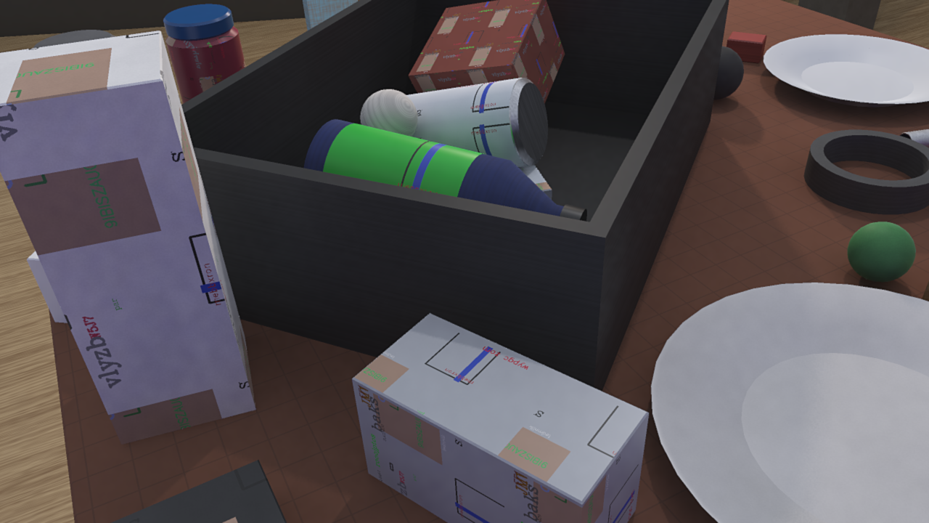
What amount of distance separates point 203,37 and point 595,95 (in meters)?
0.363

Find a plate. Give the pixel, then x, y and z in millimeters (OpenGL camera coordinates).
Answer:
[853, 69], at (404, 199, -797)

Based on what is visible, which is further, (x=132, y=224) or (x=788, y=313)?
(x=788, y=313)

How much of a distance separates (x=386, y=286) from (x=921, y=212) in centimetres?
41.9

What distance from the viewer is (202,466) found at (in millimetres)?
409

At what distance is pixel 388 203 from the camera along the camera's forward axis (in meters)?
0.399

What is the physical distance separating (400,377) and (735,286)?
10.50 inches

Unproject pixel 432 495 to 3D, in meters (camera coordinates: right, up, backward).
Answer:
(-0.016, -0.113, -0.370)

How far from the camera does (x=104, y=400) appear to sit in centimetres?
40.4

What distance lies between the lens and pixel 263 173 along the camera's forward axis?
0.425 metres

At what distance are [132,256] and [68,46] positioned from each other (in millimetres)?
104

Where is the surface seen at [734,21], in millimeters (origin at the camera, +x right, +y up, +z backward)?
(332, 295, -943)

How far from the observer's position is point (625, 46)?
70.4 cm

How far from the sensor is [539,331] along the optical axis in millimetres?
406

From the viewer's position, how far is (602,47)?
2.339 feet

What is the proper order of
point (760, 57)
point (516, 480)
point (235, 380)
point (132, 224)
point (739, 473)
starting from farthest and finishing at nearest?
point (760, 57) > point (235, 380) > point (739, 473) > point (132, 224) > point (516, 480)

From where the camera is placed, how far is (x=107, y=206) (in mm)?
348

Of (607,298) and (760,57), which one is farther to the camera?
(760,57)
